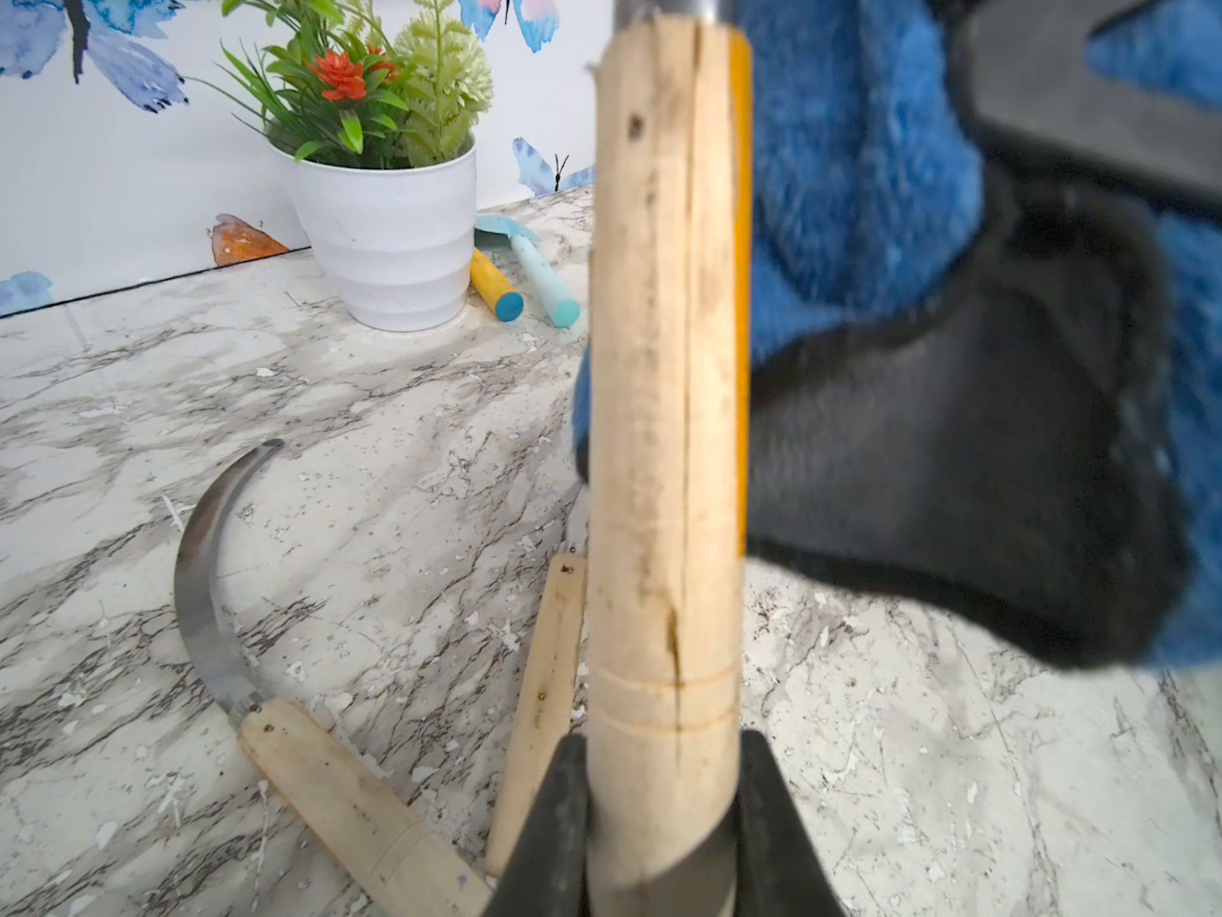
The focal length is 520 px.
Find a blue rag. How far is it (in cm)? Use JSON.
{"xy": [864, 153], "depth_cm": 6.8}
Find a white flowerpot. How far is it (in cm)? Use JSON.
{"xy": [389, 224], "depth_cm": 32.9}
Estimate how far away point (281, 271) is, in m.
0.433
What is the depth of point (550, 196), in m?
0.608
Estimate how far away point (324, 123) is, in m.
0.311
